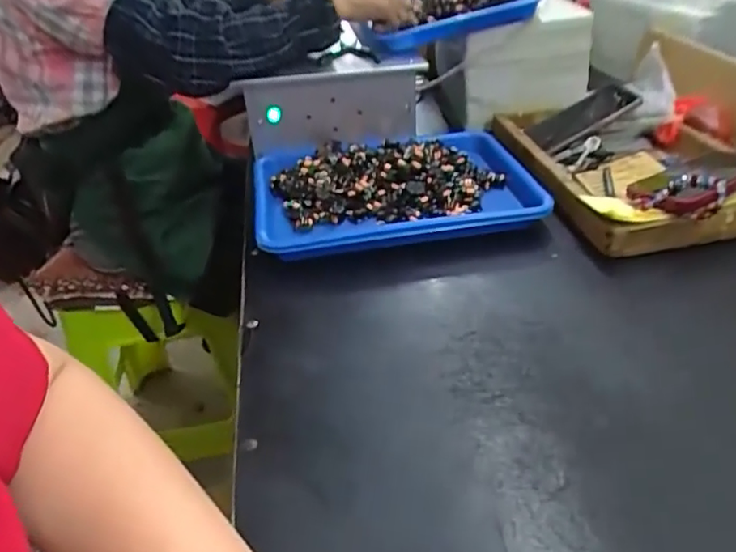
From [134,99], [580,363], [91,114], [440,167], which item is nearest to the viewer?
[580,363]

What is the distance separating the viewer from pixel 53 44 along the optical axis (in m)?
0.749

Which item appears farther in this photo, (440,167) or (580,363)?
(440,167)

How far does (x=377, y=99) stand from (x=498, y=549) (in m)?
0.598

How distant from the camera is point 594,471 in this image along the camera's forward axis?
392 mm

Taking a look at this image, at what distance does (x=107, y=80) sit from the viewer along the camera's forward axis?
801 millimetres

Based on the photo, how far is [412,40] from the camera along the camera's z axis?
2.698ft

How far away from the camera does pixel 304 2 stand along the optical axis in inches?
29.36

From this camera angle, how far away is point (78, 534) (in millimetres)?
250

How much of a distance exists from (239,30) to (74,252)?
0.489 metres

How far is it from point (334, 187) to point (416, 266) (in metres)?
0.162

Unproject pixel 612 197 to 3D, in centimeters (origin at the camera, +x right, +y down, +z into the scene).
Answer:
(28.4, -9.2, 65.1)

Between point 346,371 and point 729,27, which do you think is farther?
point 729,27

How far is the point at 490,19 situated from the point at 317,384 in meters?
0.635

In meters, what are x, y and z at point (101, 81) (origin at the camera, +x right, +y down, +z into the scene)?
(-0.364, -0.267, 0.797)

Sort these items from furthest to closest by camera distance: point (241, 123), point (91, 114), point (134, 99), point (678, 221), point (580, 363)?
point (241, 123) → point (134, 99) → point (91, 114) → point (678, 221) → point (580, 363)

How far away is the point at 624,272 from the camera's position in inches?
23.05

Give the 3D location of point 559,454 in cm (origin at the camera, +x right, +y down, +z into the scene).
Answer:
(13.7, 12.8, 40.3)

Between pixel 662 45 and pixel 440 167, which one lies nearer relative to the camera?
pixel 440 167

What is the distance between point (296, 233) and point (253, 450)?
0.981ft

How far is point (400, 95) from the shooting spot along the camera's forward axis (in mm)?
768

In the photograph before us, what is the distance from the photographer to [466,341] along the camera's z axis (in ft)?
1.683

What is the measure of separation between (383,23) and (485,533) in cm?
72.5
